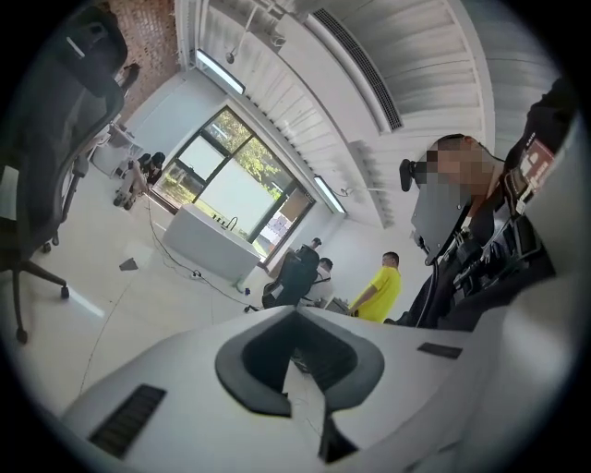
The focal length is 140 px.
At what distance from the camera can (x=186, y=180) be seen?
358.5 cm

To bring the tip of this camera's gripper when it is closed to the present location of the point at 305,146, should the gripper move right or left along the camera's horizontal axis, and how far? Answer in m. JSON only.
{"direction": "right", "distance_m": 0.216}

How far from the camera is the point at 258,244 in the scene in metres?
5.543

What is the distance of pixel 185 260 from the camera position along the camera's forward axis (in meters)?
2.175

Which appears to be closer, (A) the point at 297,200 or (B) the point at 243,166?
(B) the point at 243,166

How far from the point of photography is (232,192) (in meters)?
4.502

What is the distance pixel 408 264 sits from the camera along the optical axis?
3839 mm

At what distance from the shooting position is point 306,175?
16.802ft

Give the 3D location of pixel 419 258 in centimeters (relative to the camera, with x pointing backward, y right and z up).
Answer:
(-367.2, 401.2, -80.3)

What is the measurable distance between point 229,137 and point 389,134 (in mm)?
4770

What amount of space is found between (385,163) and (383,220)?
95.77 inches

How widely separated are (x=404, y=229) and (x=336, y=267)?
305.9 cm

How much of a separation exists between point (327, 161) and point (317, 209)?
2423mm

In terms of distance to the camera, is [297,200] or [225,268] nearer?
[225,268]

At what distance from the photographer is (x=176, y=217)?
6.800 feet

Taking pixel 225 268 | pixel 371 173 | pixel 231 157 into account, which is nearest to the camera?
pixel 225 268

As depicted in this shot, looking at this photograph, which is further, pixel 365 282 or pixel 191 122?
pixel 365 282

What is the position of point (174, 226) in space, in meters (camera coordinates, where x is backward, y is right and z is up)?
(-2.081, -2.316, 0.136)

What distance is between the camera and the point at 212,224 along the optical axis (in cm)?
272.6

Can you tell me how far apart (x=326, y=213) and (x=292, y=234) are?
6.346 ft

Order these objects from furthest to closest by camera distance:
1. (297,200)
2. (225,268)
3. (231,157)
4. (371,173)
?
(297,200)
(231,157)
(371,173)
(225,268)

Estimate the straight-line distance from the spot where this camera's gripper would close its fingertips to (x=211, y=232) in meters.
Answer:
2.921

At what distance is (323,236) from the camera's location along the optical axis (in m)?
6.719

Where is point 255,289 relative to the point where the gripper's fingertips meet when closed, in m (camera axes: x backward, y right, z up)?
(-3.381, -1.174, -1.454)

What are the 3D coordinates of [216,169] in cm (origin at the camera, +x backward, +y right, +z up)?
(-401.4, -276.6, 218.3)

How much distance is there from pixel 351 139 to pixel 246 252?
3271 millimetres

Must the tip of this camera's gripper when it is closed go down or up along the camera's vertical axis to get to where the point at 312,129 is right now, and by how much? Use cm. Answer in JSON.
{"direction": "up", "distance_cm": 297.0}
